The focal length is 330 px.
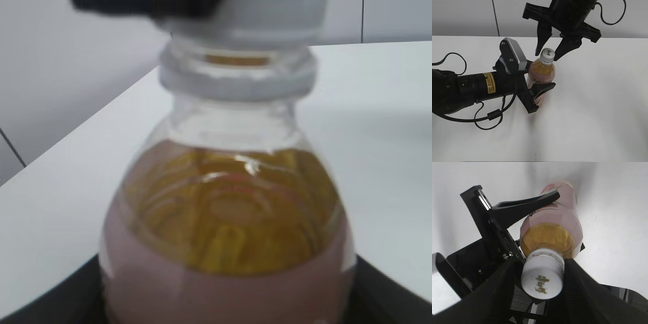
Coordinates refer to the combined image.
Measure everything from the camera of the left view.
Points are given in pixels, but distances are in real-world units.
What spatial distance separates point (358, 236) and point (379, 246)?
0.051 ft

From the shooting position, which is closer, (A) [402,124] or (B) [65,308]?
(B) [65,308]

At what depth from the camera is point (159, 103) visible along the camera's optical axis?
54.0 centimetres

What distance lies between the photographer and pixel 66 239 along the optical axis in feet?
1.028

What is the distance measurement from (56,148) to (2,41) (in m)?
0.170

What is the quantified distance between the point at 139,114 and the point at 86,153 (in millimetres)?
108

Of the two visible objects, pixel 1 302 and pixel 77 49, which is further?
pixel 77 49

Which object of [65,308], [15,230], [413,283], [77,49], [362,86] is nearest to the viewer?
[65,308]

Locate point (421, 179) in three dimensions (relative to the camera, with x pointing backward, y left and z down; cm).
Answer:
(-29.2, -17.9, 2.5)

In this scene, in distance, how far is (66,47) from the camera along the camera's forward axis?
1.846 feet

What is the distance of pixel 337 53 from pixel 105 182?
41.6cm

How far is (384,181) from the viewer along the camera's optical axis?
0.978ft

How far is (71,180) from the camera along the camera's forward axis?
402mm

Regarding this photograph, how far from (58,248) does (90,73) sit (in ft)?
1.280

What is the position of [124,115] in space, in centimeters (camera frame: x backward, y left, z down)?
(-53.2, 14.8, -5.7)

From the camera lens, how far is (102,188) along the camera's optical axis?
37.4cm

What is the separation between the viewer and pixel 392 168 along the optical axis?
0.309 m

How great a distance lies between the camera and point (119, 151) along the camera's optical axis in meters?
0.437

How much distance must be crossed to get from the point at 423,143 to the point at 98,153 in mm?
378

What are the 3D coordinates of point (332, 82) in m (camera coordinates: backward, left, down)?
(-0.473, -0.165, -0.097)

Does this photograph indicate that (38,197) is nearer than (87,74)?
Yes

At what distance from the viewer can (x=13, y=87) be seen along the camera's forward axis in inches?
19.79

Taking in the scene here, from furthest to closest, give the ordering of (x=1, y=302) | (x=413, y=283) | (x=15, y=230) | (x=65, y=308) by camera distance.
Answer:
1. (x=15, y=230)
2. (x=1, y=302)
3. (x=413, y=283)
4. (x=65, y=308)
